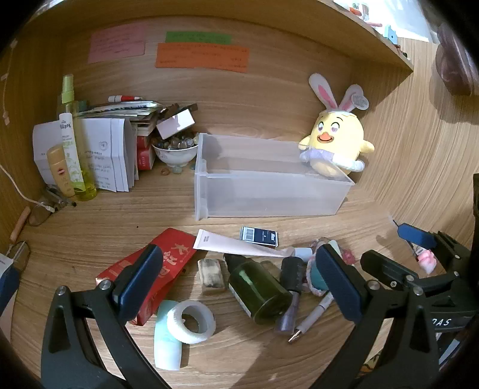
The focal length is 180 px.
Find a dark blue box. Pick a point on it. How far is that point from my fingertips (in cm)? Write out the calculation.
Where the fingertips would meet: at (238, 241), depth ≈ 13.1 cm
Dark blue box: at (259, 237), depth ≈ 24.0 cm
Ahead = object depth − fingertip depth = 24.0 − 13.1 = 10.9 cm
Right of the fingertips ≈ 2.7 cm
Down from the fingertips ≈ 2.3 cm
Total distance = √(ahead² + right² + down²) = √(10.9² + 2.7² + 2.3²) = 11.5 cm
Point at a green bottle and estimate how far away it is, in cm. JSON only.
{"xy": [257, 287], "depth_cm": 13.9}
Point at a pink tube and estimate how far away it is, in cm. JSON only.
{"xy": [236, 244], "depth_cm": 21.4}
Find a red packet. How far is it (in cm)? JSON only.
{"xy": [173, 258], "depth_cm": 17.8}
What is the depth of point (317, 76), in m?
0.374
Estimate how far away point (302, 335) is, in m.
0.137
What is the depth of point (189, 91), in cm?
35.7
